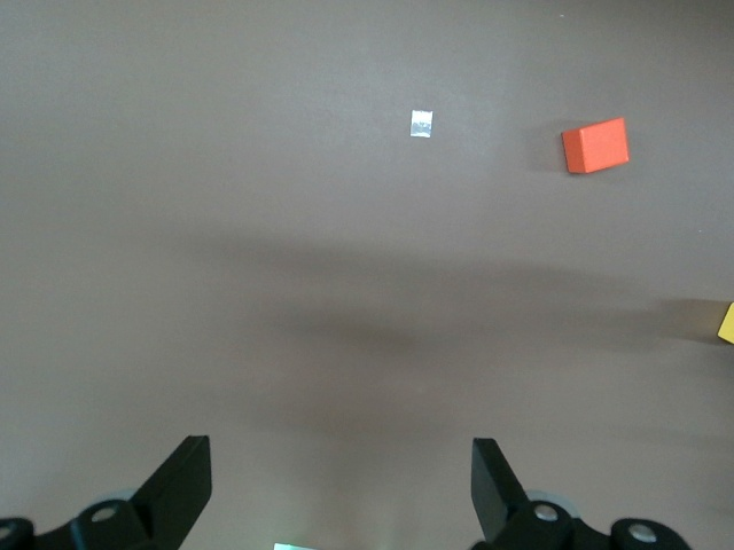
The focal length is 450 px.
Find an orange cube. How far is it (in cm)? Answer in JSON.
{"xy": [594, 148], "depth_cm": 48.6}
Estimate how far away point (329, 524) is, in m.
0.670
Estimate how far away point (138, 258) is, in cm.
57.0
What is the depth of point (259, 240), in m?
0.564
